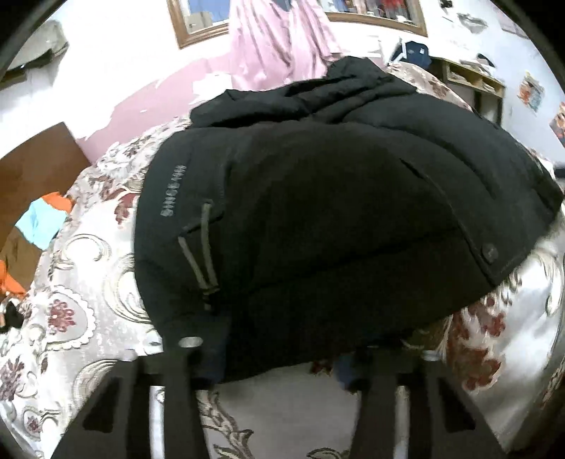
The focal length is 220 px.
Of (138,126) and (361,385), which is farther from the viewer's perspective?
(138,126)

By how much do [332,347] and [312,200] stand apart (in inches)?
3.70

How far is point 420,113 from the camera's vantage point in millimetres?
236

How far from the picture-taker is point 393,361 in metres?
0.064

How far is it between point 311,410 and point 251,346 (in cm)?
5.6

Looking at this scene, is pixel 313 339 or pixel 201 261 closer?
pixel 313 339

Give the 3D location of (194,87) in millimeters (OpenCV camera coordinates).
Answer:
(-490, -920, 941)

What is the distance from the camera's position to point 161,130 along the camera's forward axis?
2.686 ft

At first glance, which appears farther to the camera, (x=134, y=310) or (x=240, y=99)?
(x=240, y=99)

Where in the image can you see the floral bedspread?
(88,300)

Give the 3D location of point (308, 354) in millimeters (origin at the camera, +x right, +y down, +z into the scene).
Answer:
(14, 49, 89)

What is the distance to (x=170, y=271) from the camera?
123mm

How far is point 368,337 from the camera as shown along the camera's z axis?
82 mm

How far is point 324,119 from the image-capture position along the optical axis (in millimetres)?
332

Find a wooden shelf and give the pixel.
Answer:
(473, 85)

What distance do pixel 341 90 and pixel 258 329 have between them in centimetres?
41.2

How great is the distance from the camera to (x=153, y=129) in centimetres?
85.5

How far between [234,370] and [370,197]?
0.428 ft

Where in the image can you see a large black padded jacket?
[318,212]

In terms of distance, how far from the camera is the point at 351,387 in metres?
0.065
